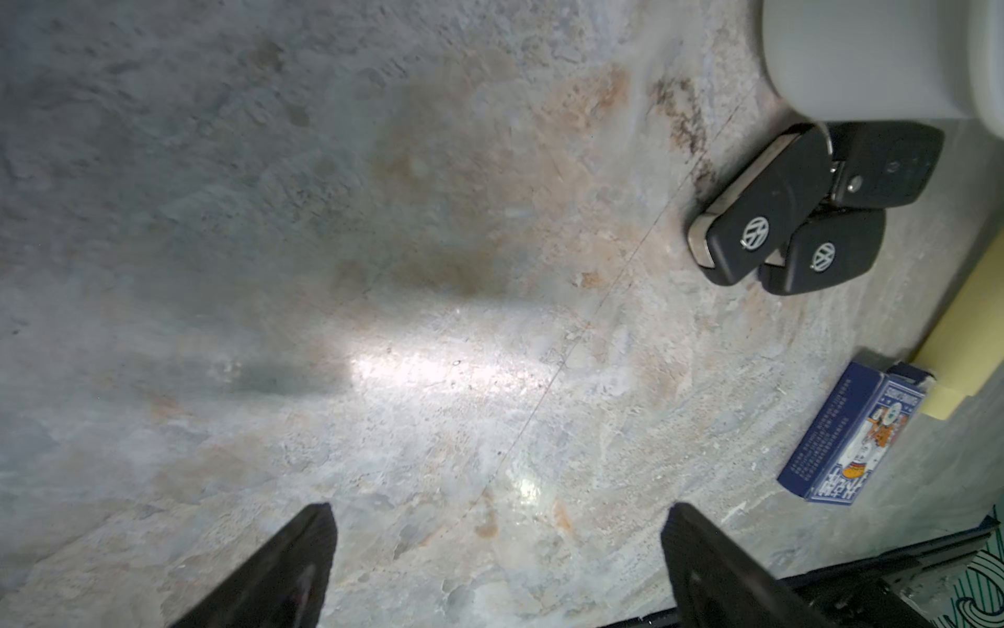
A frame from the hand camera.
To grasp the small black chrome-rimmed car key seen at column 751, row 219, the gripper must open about 3.2 cm.
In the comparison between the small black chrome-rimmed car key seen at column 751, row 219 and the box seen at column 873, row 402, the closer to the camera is the small black chrome-rimmed car key.
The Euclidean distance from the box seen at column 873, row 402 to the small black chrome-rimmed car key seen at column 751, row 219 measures 17.1 cm.
